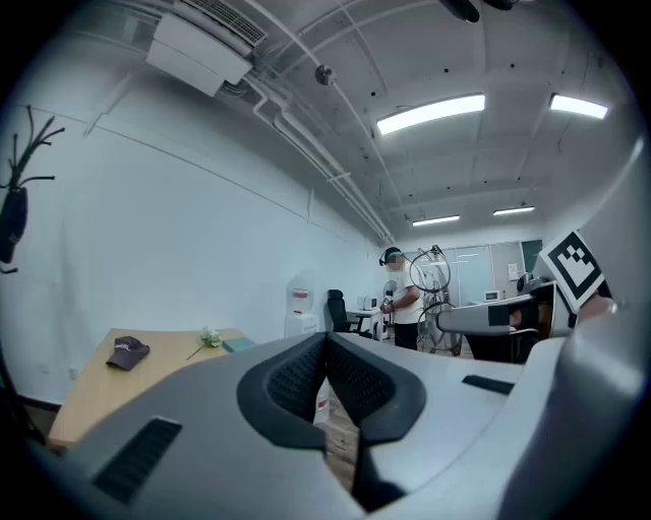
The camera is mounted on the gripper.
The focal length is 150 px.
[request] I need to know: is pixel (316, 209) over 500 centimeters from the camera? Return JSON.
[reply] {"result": false}
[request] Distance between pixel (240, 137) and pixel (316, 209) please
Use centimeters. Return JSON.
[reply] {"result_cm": 176}
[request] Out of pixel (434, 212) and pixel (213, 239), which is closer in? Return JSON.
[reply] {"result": "pixel (213, 239)"}
